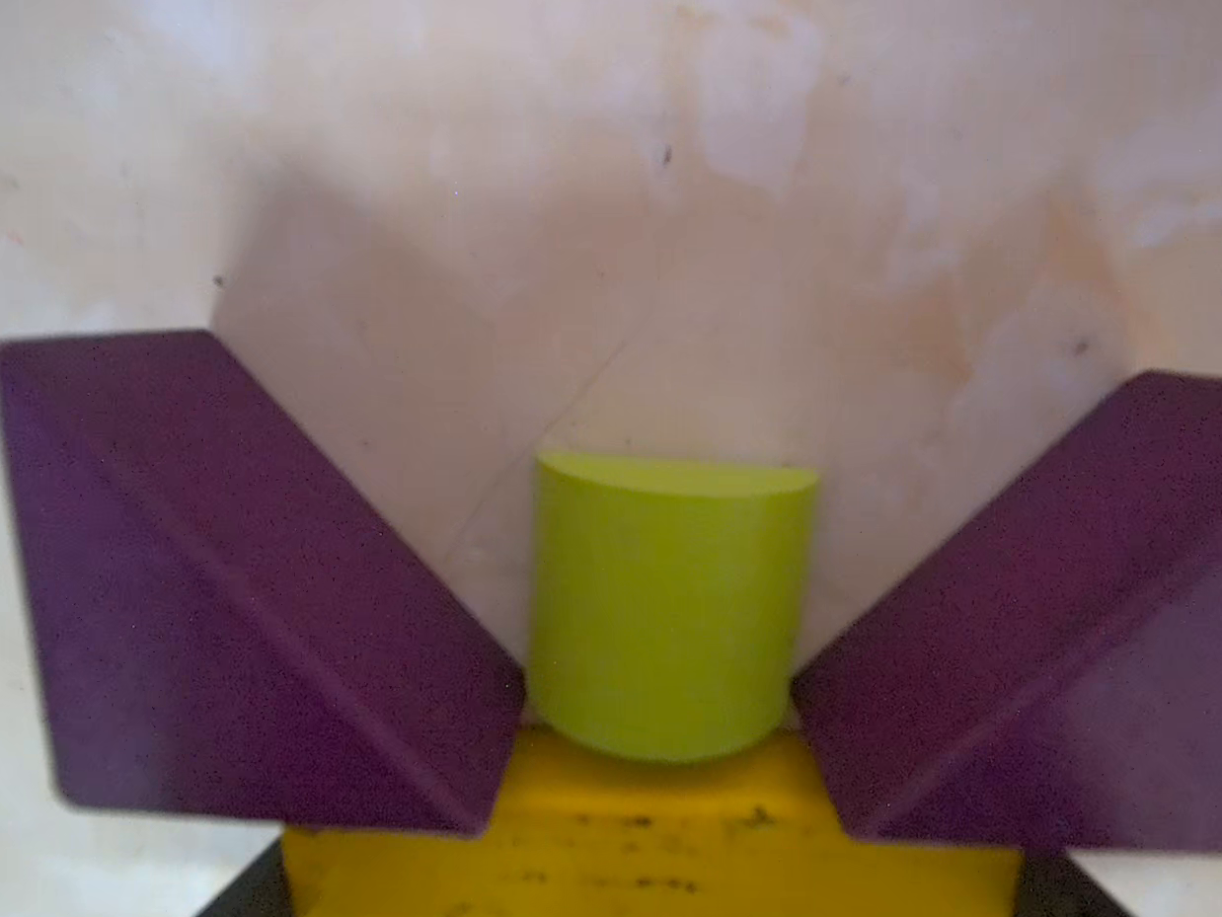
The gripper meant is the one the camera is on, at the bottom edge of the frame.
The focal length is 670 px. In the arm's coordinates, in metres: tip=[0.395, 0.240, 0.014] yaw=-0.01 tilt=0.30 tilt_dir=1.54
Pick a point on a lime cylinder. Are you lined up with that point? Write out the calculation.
Lime cylinder: at (666, 668)
Where the gripper would land: (627, 867)
Error right in the picture ≈ 0.004 m
Error up in the picture ≈ 0.035 m
Picture right, in the arm's axes = (cos(yaw), sin(yaw)) = (cos(-0.01), sin(-0.01)) = (1.000, -0.010)
Picture up, in the arm's axes = (-sin(yaw), cos(yaw)) = (0.010, 1.000)
Move = error right · picture right + error up · picture up = 0.004 · (1.000, -0.010) + 0.035 · (0.010, 1.000) = (0.004, 0.035) m
Goal = tip + move = (0.395, 0.240) + (0.004, 0.035) = (0.399, 0.275) m
Distance to move = √(0.004² + 0.035²) = 0.035 m
Lined up (within 0.02 m)? 0.035 ≥ 0.02, so no
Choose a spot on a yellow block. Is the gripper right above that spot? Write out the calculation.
Yellow block: at (640, 881)
Where the gripper would land: (627, 867)
Error right in the picture ≈ 0.001 m
Error up in the picture ≈ 0.010 m, after correcting for the viewing angle (in raw pixels, the point is below the landing spot)
Picture right, in the arm's axes = (cos(yaw), sin(yaw)) = (cos(-0.01), sin(-0.01)) = (1.000, -0.010)
Picture up, in the arm's axes = (-sin(yaw), cos(yaw)) = (0.010, 1.000)
Move = error right · picture right + error up · picture up = 0.001 · (1.000, -0.010) + 0.010 · (0.010, 1.000) = (0.001, 0.010) m
Goal = tip + move = (0.395, 0.240) + (0.001, 0.010) = (0.396, 0.250) m
Distance to move = √(0.001² + 0.010²) = 0.010 m
Lined up (within 0.02 m)? 0.010 < 0.02, so yes
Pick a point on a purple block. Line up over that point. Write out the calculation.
Purple block: at (1068, 693)
Where the gripper would land: (627, 867)
Error right in the picture ≈ 0.040 m
Error up in the picture ≈ 0.038 m
Picture right, in the arm's axes = (cos(yaw), sin(yaw)) = (cos(-0.01), sin(-0.01)) = (1.000, -0.010)
Picture up, in the arm's axes = (-sin(yaw), cos(yaw)) = (0.010, 1.000)
Move = error right · picture right + error up · picture up = 0.040 · (1.000, -0.010) + 0.038 · (0.010, 1.000) = (0.040, 0.038) m
Goal = tip + move = (0.395, 0.240) + (0.040, 0.038) = (0.435, 0.278) m
Distance to move = √(0.040² + 0.038²) = 0.055 m
Lined up before the move (within 0.02 m)? 0.055 ≥ 0.02, so no
